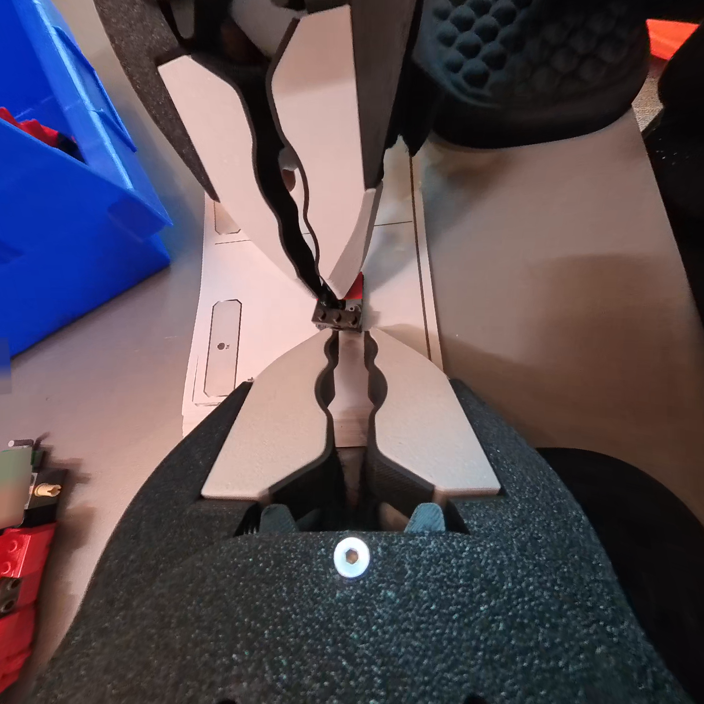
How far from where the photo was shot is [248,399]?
8.9 cm

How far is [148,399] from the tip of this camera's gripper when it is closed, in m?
0.116

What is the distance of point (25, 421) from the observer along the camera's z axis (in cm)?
16.4

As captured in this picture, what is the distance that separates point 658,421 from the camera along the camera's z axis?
12.9cm

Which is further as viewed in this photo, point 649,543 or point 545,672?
point 649,543

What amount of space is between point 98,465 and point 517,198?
10.45 inches

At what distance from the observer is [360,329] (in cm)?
14.7

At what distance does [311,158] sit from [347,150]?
0.012 meters

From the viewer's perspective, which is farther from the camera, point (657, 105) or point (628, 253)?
point (657, 105)

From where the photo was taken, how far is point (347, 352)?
0.152m

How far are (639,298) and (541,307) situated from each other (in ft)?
0.148

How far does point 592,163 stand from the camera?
0.536 feet

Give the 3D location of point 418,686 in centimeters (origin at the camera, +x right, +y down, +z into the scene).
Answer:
(0.8, 4.3, 3.8)

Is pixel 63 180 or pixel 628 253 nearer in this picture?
pixel 63 180

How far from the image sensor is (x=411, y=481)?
0.217ft

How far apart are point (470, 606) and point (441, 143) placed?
215 mm

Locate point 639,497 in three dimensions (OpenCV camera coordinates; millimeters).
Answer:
(110, 55, 113)

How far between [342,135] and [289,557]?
0.351ft

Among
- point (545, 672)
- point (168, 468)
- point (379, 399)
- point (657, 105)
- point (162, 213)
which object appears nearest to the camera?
point (545, 672)

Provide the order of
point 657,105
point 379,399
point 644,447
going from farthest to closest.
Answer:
1. point 657,105
2. point 644,447
3. point 379,399

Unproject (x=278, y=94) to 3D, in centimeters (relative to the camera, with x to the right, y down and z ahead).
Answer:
(-2.1, -7.5, 8.6)

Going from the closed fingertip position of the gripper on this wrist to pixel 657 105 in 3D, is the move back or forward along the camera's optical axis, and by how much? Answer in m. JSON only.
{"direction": "forward", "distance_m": 0.028}

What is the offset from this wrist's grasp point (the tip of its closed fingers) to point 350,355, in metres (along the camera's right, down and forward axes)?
(-0.001, 0.010, 0.007)

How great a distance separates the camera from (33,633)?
136 mm

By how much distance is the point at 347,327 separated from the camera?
5.62 inches

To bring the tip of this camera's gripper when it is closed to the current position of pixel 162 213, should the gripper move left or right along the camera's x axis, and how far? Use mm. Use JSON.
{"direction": "left", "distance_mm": 94}

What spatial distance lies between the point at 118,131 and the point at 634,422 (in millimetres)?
290
